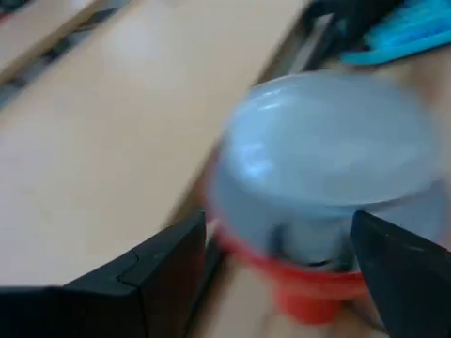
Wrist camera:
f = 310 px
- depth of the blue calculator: 37.2 cm
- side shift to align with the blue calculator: Right by 20.7 cm
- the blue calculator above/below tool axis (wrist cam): Up by 10.0 cm
